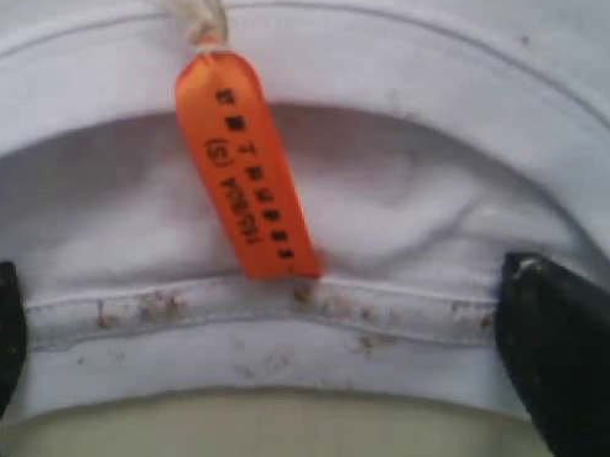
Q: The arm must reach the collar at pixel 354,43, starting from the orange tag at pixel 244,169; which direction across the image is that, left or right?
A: Right
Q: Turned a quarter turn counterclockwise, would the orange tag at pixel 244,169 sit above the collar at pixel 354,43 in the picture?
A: No
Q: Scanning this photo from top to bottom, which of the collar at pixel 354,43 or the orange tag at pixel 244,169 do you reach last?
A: The orange tag
